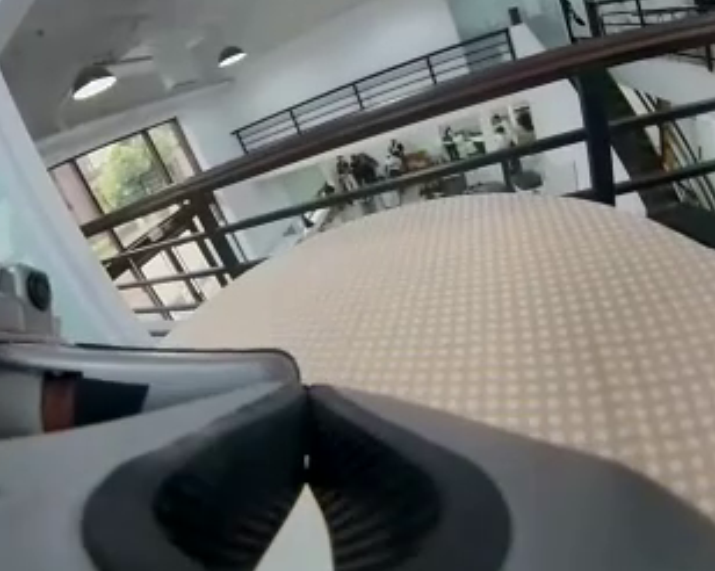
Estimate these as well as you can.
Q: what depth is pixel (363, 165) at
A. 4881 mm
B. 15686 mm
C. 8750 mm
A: C. 8750 mm
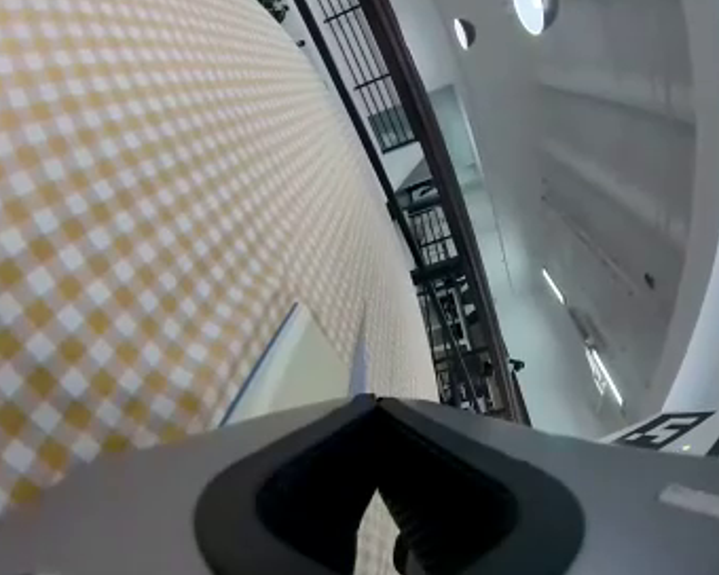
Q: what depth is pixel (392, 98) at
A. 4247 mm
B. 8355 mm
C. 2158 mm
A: B. 8355 mm
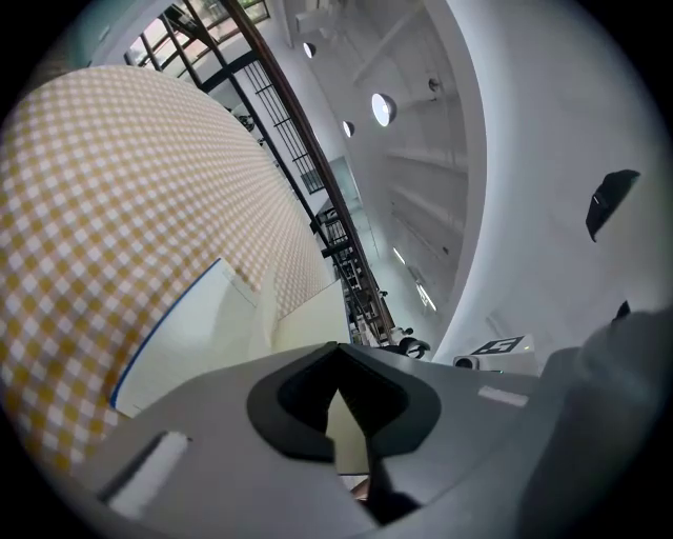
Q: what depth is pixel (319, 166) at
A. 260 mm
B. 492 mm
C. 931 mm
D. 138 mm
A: C. 931 mm
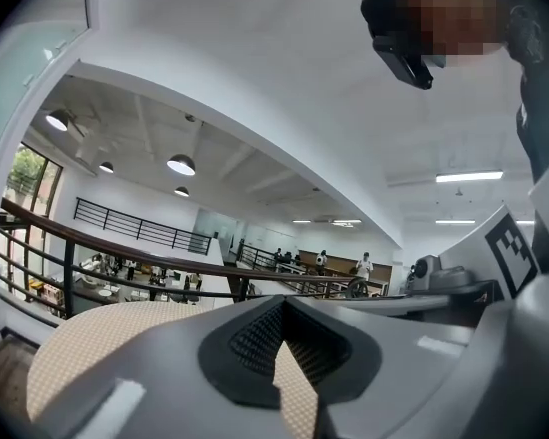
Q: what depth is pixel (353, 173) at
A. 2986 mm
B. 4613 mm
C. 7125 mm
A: A. 2986 mm
